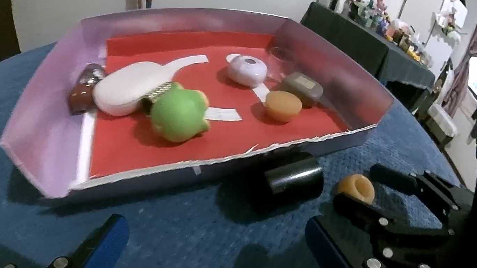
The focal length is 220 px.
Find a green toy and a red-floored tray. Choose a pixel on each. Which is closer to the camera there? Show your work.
Green toy: pixel (179, 114), depth: about 14.7 cm
Red-floored tray: pixel (43, 128), depth: about 11.6 cm
Compare the depths: 11.6 < 14.7
Closer: red-floored tray
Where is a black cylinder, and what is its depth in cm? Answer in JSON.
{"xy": [293, 179], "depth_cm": 12.4}
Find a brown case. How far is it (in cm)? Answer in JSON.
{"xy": [302, 88], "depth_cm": 21.9}
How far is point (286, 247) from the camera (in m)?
0.129
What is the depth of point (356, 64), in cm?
19.7
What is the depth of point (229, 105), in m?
0.213
